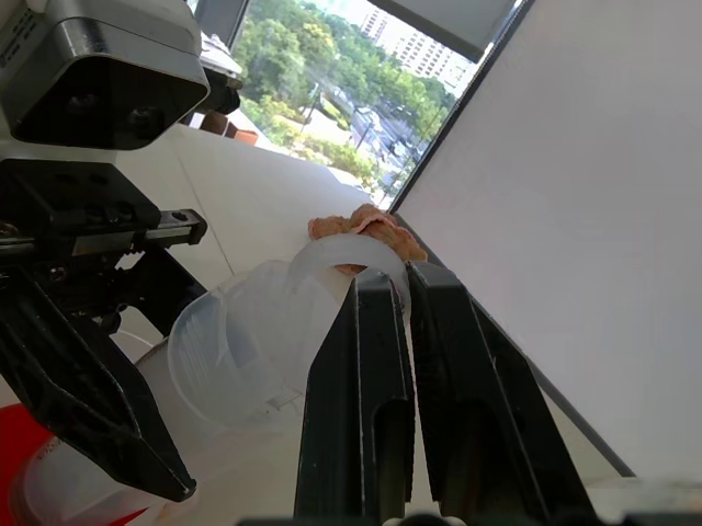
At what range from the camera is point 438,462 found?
67 millimetres

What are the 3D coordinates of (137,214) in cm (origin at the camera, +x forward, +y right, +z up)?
(14.5, -7.0, 1.6)

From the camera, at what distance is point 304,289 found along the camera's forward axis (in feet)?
0.37

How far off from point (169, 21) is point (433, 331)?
0.363 ft

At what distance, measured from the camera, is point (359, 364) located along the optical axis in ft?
0.21

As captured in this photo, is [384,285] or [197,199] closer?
[384,285]

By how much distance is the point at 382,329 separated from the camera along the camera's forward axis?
0.07m

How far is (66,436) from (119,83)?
0.301 feet

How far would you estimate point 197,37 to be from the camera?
0.414 feet

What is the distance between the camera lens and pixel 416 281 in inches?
3.39

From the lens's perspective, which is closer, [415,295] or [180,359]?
[415,295]

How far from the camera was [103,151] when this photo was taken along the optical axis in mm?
143

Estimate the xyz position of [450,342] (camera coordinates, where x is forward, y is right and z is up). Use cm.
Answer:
(6.7, 1.6, -1.2)

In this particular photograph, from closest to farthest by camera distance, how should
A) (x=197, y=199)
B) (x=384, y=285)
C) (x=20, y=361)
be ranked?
1. (x=384, y=285)
2. (x=20, y=361)
3. (x=197, y=199)

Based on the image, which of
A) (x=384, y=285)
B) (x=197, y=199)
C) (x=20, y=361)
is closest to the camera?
(x=384, y=285)

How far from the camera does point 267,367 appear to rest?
12.1 centimetres

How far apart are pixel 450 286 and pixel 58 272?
0.387ft

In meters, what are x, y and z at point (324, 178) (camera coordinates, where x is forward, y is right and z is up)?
(0.821, -0.041, 0.161)

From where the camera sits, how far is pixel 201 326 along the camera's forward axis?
4.91 inches

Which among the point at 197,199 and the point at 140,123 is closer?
the point at 140,123

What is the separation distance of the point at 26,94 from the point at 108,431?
3.37 inches

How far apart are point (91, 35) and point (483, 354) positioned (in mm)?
109

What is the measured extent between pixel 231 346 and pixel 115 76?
0.250 feet
